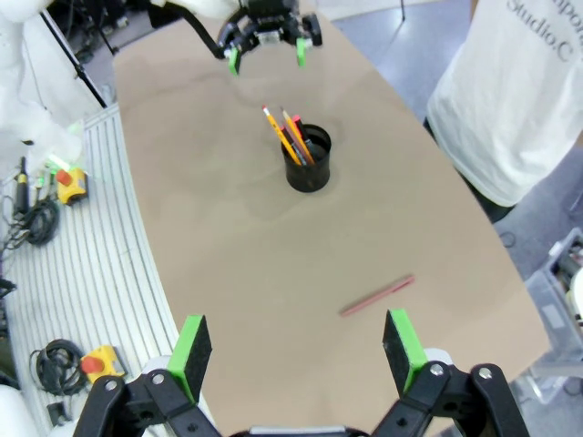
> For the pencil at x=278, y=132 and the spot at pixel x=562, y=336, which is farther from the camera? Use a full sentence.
In terms of distance to the camera, between the pencil at x=278, y=132 and the spot at pixel x=562, y=336 the larger belongs to the spot at pixel x=562, y=336.
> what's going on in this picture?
a robot gripper with green pads is over a brown tabletop that has a black cup of pencils and a loose reddish stick-like item on it, with someone in a white shirt standing nearby.
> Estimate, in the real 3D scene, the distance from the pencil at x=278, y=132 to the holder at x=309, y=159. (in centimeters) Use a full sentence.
The 3D distance between the pencil at x=278, y=132 and the holder at x=309, y=159 comes to 8.0 centimeters.
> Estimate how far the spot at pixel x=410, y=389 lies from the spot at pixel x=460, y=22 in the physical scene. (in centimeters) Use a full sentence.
Measured in 3D, the distance from the spot at pixel x=460, y=22 to the spot at pixel x=410, y=389 is 296.0 centimeters.
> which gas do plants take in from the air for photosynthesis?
carbon dioxide
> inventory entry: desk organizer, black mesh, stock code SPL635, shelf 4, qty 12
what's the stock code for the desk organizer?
the stock code is SPL635.
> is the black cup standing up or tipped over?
the black cup is standing upright on the table.
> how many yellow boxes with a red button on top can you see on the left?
two
